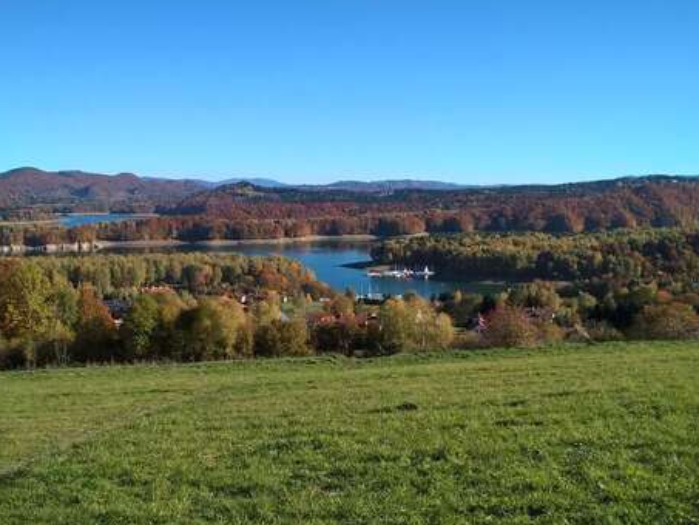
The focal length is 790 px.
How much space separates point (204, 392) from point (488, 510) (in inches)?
432

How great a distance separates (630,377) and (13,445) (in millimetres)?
10951

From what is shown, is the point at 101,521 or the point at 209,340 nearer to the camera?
the point at 101,521

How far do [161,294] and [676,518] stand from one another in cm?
4770

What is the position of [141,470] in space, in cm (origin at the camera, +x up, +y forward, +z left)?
(-260, 977, 261)

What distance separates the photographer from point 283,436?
1131 centimetres

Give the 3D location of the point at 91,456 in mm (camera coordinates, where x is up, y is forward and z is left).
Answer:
(-2659, 10660, 3534)

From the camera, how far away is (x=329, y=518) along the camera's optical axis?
7709mm

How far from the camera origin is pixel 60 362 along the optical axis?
34.9 metres

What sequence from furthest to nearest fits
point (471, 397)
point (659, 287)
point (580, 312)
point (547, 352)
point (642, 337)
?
point (659, 287)
point (580, 312)
point (642, 337)
point (547, 352)
point (471, 397)

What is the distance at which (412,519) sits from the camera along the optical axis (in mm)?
7503

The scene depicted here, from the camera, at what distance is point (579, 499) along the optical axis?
7766mm

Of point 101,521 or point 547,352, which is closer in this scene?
point 101,521

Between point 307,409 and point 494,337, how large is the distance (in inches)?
963

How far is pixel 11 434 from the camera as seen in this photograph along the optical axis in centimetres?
1309

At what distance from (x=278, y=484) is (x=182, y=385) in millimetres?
10783

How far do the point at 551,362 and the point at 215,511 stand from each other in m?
12.9

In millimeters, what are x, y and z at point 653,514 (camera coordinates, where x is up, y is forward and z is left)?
(-2286, 7319, -2747)

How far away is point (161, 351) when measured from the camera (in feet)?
129

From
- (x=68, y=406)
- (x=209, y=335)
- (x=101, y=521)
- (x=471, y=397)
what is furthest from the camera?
(x=209, y=335)

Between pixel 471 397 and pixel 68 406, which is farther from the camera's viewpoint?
pixel 68 406

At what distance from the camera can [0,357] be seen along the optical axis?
1414 inches

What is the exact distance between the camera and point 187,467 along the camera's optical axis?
9782mm
